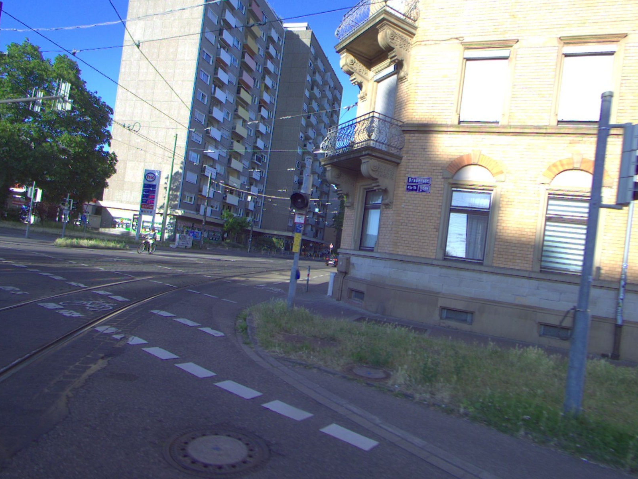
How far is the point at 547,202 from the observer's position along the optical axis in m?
9.62

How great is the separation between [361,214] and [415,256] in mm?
2641

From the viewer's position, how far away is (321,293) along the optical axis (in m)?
14.6

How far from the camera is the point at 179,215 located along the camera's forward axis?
5271 cm

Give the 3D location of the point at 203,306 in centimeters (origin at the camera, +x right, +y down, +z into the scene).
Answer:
(-266, 149, 916)

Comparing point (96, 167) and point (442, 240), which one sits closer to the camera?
point (442, 240)

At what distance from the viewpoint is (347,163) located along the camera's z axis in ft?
38.3

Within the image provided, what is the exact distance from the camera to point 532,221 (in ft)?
31.5

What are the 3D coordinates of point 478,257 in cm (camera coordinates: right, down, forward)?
(425, 47, 1029)

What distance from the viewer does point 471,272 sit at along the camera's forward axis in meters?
10.0

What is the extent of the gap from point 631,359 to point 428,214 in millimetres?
5597

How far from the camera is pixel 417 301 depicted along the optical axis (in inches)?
410

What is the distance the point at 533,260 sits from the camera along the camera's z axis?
9.54m

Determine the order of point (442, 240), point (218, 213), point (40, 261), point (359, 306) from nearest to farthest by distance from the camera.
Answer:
point (442, 240) → point (359, 306) → point (40, 261) → point (218, 213)

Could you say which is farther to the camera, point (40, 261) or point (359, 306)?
point (40, 261)

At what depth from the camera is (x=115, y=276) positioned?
12.5m

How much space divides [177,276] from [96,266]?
2.94 metres

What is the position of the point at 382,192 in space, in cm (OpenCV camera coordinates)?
(182, -127, 1112)

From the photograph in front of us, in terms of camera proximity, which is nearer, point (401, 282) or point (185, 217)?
point (401, 282)

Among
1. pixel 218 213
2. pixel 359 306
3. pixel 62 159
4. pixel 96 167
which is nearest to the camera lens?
pixel 359 306

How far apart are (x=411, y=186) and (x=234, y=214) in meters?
59.3

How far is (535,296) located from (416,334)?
3.34 m

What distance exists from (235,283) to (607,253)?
1212 centimetres
